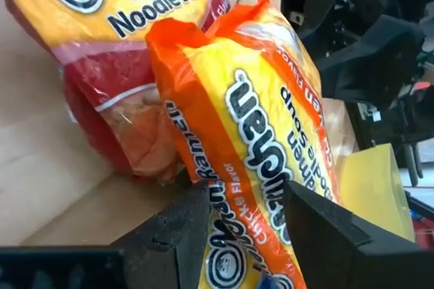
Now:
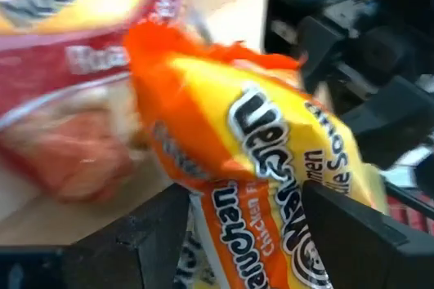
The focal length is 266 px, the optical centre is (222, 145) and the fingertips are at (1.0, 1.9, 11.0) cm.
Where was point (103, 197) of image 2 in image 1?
[165, 176]
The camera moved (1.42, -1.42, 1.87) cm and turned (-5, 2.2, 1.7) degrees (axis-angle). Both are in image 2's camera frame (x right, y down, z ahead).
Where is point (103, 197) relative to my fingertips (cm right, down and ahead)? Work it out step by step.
Match in image 1: (165, 176)
Lens distortion: small
Without the rotation = (165, 176) rotated by (5, -2.2, -1.7) degrees = (155, 155)
Disparity in x = 155 - 103 = 52 px
Pixels from centre = 155 - 222 = -67 px
Depth = (focal length * move right - pixels from centre * move ahead) / disparity = (266 * 1.42 - (-67) * 1.87) / 52 = (377.72 - (-125.29)) / 52 = 503.01 / 52 = 9.7 cm
Right of the camera = (x - centre x) * depth / focal length = (103 - 222) * 9.7 / 266 = -4.3 cm
Down from the camera = (y - centre y) * depth / focal length = (197 - 145) * 9.7 / 266 = 1.9 cm
From the fingertips = (right, down, depth) - fingertips = (-4.3, 1.9, 9.7) - (1.0, 1.9, 11.0) = (-5.3, 0.0, -1.3) cm
Between the fingers? no
